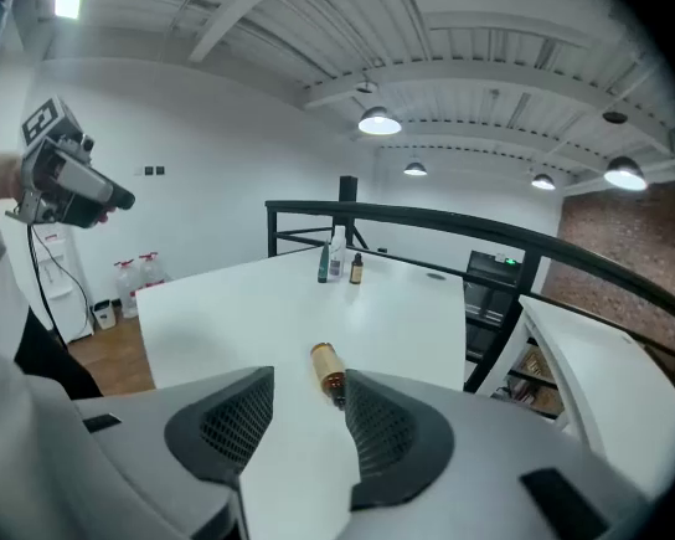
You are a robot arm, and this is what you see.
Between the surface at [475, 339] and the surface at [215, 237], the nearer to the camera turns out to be the surface at [215, 237].
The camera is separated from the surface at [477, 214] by 4.46 m.
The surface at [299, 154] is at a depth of 2.85 m.
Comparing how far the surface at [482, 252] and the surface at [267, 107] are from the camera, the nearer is the surface at [267, 107].
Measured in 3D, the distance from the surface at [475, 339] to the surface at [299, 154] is 4.76 m.
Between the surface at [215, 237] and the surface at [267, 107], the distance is 2.04 m.
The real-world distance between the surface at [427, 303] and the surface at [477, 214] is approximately 5.63 m.
